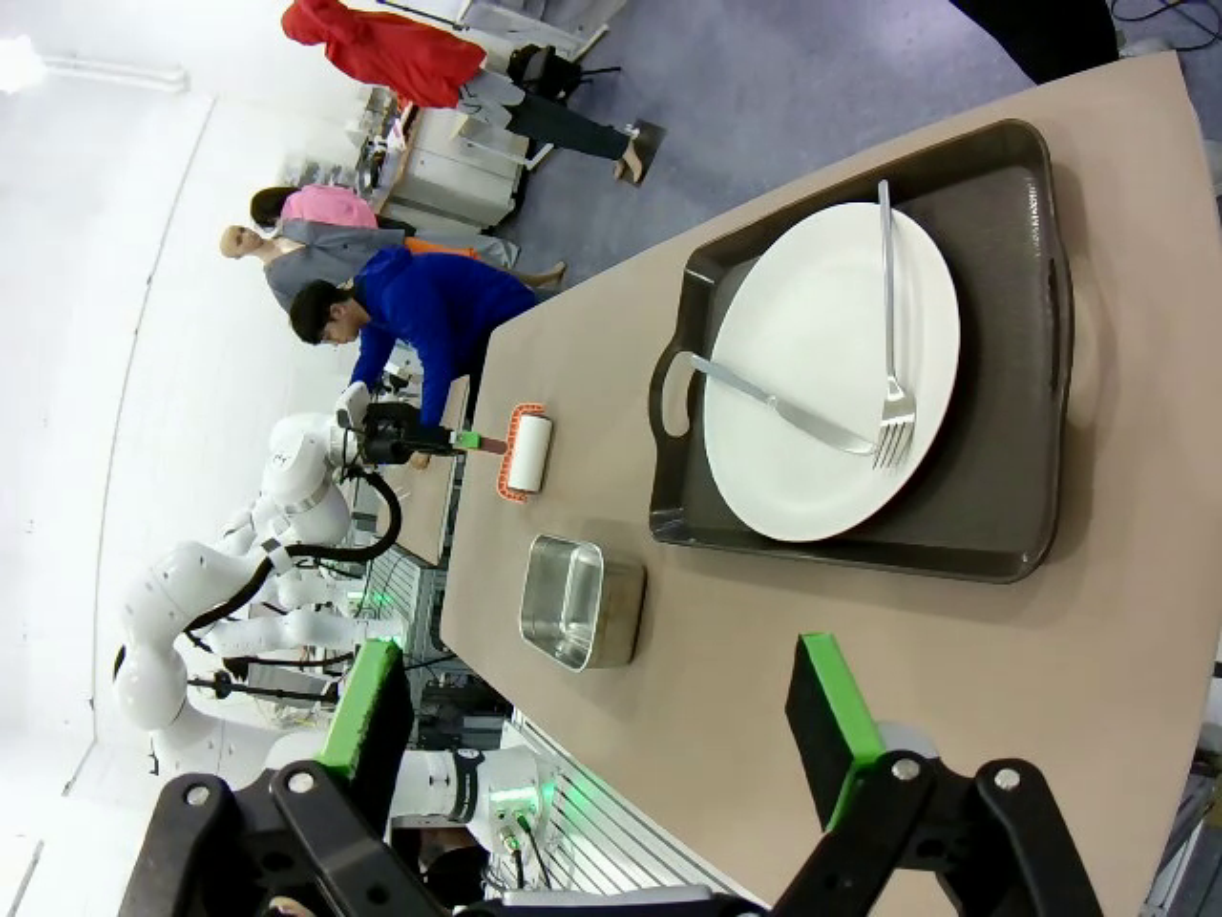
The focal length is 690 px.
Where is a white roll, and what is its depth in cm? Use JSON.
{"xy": [527, 459], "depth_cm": 94.1}
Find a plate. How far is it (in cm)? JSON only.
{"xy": [799, 333], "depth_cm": 53.4}
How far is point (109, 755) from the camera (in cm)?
345.9
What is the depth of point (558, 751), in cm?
106.5
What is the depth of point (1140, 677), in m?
0.27
